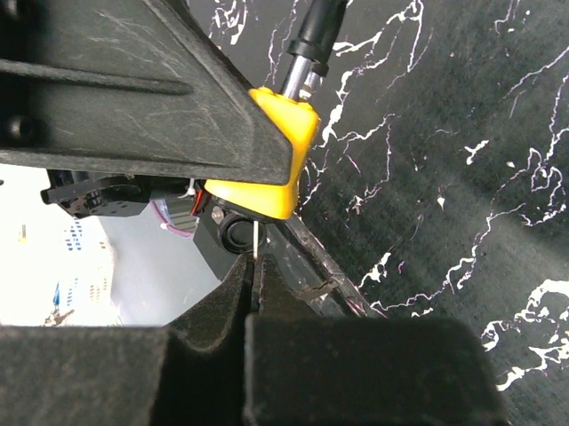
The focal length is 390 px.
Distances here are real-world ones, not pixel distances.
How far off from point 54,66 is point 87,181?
0.251m

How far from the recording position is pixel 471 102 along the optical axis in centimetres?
21.0

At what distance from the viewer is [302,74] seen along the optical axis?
0.114m

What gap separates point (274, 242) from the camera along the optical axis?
36.1 cm

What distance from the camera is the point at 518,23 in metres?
0.188

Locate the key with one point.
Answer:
(256,241)

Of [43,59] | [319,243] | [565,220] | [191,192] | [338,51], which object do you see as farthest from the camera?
[191,192]

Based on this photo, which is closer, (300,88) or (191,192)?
(300,88)

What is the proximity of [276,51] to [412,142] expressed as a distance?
142 mm

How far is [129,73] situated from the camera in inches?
4.06

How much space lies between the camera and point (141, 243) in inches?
23.59

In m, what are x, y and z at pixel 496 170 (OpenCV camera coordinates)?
(0.113, -0.022, 0.207)

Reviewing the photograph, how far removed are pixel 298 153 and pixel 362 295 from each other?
20.0 centimetres

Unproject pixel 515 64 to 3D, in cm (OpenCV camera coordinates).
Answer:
(11.4, -7.4, 19.2)

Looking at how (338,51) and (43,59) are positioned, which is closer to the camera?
(43,59)

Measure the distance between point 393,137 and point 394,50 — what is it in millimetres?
52

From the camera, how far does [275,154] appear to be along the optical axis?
0.109 m

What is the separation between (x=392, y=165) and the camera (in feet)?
0.827
